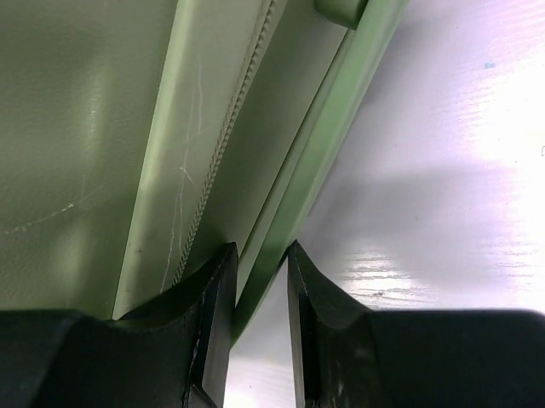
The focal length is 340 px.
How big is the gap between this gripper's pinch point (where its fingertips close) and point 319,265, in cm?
6.9

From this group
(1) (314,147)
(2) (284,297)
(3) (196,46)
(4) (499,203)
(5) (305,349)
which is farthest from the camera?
(2) (284,297)

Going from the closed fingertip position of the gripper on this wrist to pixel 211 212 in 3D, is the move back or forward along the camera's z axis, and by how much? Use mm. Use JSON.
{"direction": "back", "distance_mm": 25}

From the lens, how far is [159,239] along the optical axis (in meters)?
0.11

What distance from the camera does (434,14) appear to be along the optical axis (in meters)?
0.16

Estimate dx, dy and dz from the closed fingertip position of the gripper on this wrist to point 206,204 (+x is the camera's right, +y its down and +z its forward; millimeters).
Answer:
(-18, -20, -30)

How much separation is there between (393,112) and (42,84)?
0.509ft

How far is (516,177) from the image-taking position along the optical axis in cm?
15.1

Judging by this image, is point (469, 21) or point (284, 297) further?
point (284, 297)

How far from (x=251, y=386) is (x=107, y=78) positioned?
0.771 feet

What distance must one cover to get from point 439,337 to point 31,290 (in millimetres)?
102

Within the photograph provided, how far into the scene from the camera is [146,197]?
0.10 metres

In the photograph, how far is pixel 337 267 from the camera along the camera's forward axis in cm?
20.1

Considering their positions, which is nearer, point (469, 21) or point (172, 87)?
point (172, 87)

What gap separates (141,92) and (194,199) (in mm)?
38

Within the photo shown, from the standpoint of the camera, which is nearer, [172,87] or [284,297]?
[172,87]

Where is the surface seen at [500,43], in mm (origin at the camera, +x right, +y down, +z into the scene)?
(101, -73, 150)

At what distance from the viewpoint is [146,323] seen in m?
0.07

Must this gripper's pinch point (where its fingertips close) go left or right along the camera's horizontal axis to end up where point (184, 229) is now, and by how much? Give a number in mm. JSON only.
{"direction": "left", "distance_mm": 25}

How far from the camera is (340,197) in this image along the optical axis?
0.20 metres

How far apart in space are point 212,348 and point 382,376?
65mm

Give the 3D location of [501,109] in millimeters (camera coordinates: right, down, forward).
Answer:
(103, -44, 152)

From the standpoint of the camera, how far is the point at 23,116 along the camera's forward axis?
7.3cm

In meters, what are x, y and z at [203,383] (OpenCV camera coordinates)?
(-0.016, 0.040, 0.076)

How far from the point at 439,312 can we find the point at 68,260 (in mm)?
98

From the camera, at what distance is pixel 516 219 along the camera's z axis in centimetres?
15.3

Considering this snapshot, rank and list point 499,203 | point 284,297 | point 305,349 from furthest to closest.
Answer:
point 284,297 > point 499,203 > point 305,349
